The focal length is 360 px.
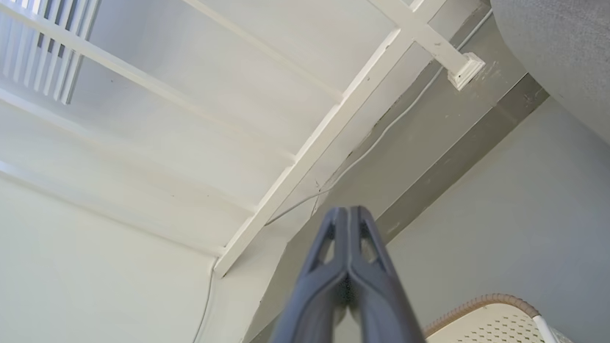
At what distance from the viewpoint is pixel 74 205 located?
0.96 metres

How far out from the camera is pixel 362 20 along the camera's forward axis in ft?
3.07

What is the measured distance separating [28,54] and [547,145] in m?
1.08

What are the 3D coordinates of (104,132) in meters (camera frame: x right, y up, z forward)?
(-0.568, 0.110, 1.069)

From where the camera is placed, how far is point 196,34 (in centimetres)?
95.6

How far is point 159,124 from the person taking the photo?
108.4 cm

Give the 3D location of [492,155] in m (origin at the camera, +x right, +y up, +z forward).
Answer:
(0.371, 0.033, 0.686)

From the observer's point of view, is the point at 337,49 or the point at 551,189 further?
the point at 337,49

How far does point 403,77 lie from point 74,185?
0.92 metres

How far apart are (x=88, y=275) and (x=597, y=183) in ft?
3.71

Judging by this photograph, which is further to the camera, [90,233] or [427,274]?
[90,233]

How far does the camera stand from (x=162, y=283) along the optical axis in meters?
1.04

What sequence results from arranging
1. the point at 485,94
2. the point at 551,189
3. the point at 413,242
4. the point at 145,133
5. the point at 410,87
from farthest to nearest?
the point at 145,133 > the point at 410,87 > the point at 413,242 > the point at 485,94 > the point at 551,189

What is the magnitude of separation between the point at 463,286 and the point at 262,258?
2.299 feet

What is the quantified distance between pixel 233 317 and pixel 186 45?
2.629 feet

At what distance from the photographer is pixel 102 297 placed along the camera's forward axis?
977mm

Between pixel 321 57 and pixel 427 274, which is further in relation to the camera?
pixel 321 57

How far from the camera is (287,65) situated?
29.59 inches

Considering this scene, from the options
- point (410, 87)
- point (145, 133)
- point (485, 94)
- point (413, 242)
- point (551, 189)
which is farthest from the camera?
point (145, 133)

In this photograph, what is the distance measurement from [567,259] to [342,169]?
0.69 metres

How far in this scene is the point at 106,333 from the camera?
0.98 meters

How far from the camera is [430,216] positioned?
0.76m

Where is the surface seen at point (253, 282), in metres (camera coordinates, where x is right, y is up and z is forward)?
(-0.161, -0.355, 1.149)
